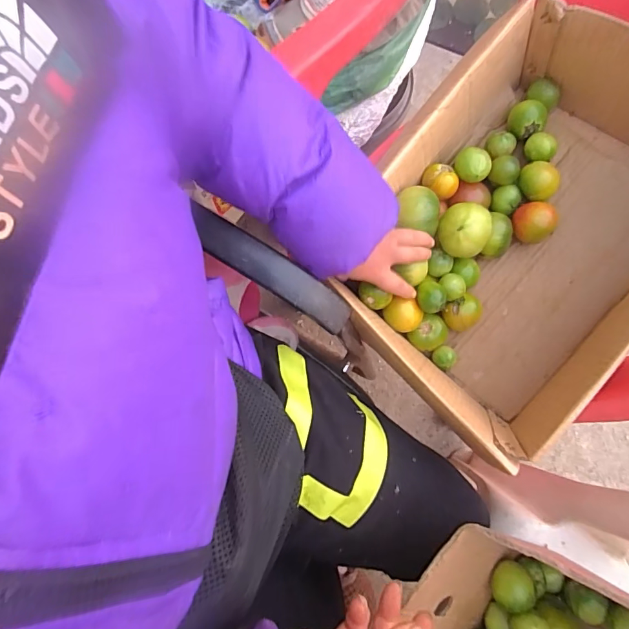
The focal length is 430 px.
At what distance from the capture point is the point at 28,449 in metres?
0.137

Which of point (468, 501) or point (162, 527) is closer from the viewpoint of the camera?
point (162, 527)

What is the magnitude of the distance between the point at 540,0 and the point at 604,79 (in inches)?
4.72

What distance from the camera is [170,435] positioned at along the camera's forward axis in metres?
0.188

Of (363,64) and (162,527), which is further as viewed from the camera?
(363,64)

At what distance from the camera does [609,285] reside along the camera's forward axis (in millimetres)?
502

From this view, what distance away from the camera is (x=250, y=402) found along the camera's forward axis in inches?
14.66

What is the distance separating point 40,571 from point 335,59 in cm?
49.0

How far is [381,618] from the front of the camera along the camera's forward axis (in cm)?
33.6

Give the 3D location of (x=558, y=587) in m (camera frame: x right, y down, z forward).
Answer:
(0.259, 0.288, 0.458)

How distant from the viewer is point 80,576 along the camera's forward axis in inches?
6.09

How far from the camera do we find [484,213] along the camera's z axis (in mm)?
476

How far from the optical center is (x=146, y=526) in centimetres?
18.1

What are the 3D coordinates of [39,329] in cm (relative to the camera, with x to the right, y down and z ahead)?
(-8.8, 0.4, 14.3)

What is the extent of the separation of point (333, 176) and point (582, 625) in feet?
1.692

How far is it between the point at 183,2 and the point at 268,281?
0.223 m

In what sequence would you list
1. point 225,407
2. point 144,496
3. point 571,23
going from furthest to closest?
point 571,23 → point 225,407 → point 144,496

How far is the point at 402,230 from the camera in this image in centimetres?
45.2

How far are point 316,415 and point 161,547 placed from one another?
0.281 meters

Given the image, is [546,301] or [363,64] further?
[363,64]

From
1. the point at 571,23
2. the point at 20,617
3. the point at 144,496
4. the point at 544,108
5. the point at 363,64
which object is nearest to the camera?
the point at 20,617

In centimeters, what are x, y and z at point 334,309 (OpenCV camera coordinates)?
(2.1, -0.6, 42.7)

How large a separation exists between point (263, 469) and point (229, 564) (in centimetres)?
6.5
